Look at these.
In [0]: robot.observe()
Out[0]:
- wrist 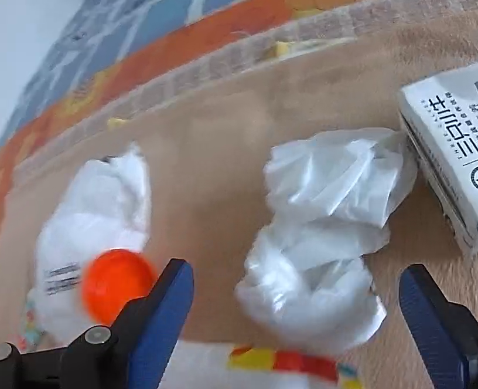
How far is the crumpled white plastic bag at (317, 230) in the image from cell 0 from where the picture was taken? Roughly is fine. The crumpled white plastic bag at (317, 230) in the image from cell 0 is at a depth of 14cm.
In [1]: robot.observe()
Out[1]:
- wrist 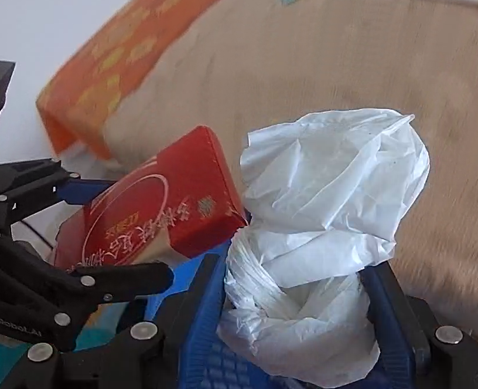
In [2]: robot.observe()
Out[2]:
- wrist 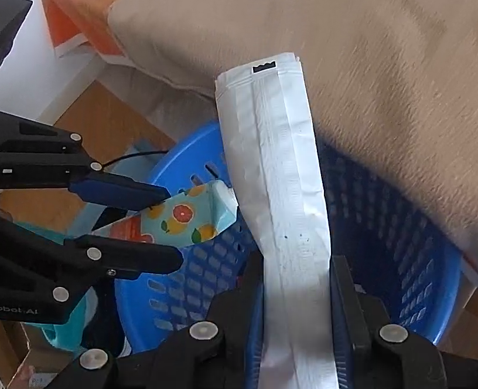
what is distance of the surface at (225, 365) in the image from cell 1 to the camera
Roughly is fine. The range from the camera to the surface at (225, 365) in the image from cell 1 is 41cm.
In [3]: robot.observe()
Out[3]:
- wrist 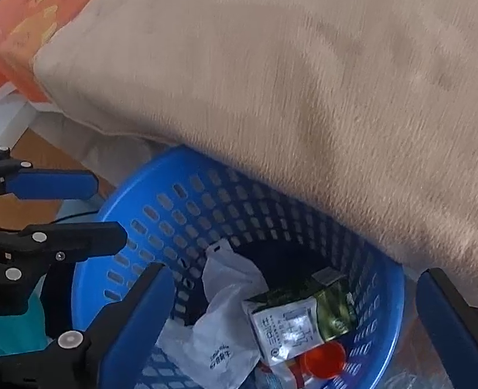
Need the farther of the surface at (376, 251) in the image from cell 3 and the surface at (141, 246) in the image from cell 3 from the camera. Of the surface at (376, 251) in the image from cell 3 and the surface at (141, 246) in the image from cell 3, the one sitting further away is the surface at (141, 246) in the image from cell 3.
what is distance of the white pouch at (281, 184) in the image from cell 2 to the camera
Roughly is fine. From the lens, the white pouch at (281, 184) in the image from cell 2 is about 12cm away.
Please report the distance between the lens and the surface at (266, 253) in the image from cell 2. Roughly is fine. The distance from the camera to the surface at (266, 253) in the image from cell 2 is 11cm.
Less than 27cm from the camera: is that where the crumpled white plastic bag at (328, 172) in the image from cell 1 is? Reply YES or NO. YES
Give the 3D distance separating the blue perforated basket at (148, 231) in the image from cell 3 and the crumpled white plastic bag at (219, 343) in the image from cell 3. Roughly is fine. Measured point to point, the blue perforated basket at (148, 231) in the image from cell 3 and the crumpled white plastic bag at (219, 343) in the image from cell 3 are 13cm apart.
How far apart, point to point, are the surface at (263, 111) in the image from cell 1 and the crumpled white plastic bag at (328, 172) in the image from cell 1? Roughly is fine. The vector from the surface at (263, 111) in the image from cell 1 to the crumpled white plastic bag at (328, 172) in the image from cell 1 has a length of 22cm.
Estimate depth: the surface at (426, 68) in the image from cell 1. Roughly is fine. The camera is separated from the surface at (426, 68) in the image from cell 1 by 26cm.
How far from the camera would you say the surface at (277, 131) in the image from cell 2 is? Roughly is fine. The surface at (277, 131) in the image from cell 2 has a depth from the camera of 13cm.
